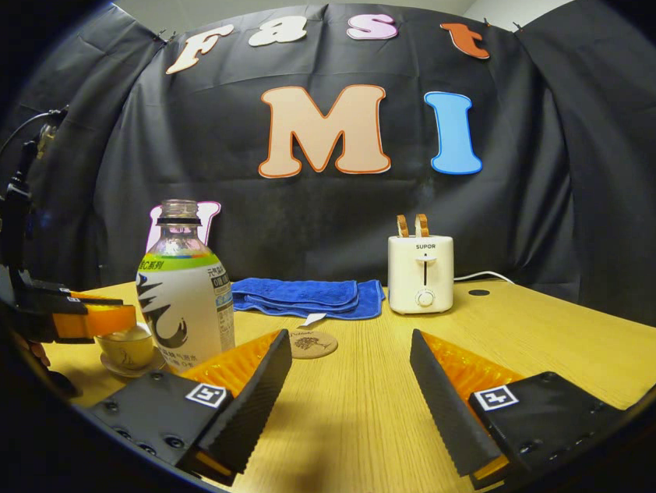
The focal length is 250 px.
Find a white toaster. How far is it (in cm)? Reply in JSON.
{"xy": [421, 274], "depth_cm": 44.9}
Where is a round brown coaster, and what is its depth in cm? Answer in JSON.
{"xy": [312, 345], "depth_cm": 34.1}
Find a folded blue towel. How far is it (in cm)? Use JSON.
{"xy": [303, 296], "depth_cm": 53.0}
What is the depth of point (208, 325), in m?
0.124
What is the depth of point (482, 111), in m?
0.684
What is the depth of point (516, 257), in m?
0.704
